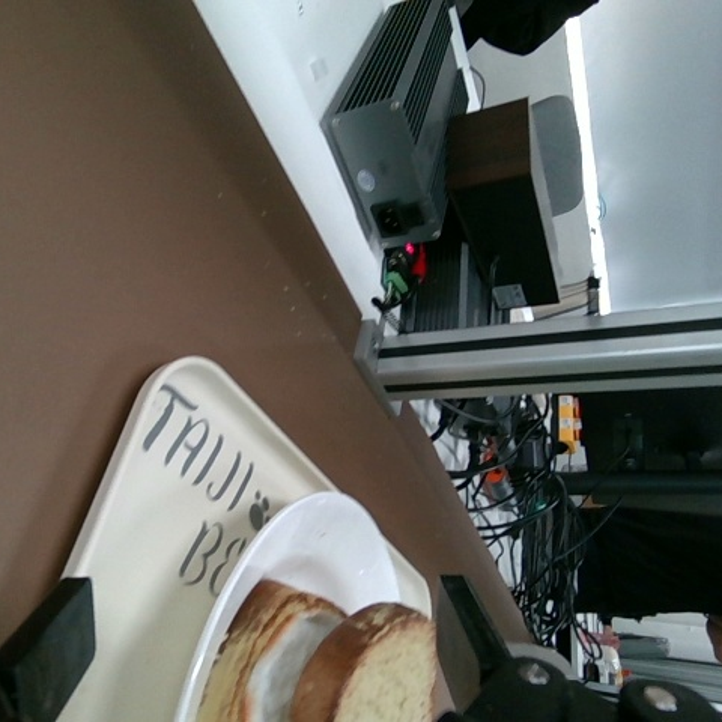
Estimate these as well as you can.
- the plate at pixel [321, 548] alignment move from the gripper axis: right 19 mm and down 50 mm
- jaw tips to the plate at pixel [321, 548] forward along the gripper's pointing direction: 150 mm
